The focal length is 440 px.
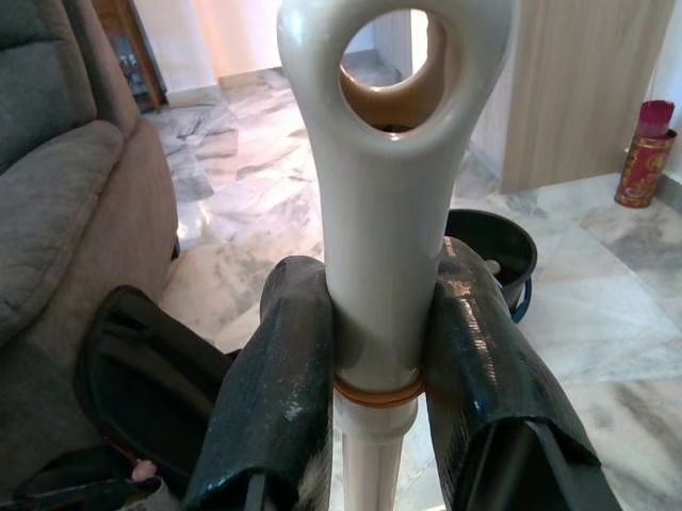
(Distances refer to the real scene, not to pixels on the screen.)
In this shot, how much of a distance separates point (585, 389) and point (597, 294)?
28.7 centimetres

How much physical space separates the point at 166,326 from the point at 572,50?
1.251 m

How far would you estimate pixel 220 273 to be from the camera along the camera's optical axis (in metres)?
1.325

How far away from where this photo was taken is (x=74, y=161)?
86.2 centimetres

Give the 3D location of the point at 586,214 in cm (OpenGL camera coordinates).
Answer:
(73.8, 11.8, -132.6)

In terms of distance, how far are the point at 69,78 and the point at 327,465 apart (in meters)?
1.141

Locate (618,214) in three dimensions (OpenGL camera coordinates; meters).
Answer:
(0.825, 0.117, -1.307)

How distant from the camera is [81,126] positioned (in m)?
0.976

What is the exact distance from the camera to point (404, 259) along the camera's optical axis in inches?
2.71

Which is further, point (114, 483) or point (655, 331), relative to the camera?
point (655, 331)

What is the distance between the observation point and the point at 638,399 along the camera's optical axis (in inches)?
33.68

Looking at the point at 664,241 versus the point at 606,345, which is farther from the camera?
the point at 664,241

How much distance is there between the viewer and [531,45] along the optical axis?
1172mm

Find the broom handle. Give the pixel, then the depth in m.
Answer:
[389, 203], 0.063 m

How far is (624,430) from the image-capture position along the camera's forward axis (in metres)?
0.816

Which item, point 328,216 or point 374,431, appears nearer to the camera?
point 328,216

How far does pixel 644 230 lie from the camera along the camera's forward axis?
1.237m

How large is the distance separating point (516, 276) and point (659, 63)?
876mm
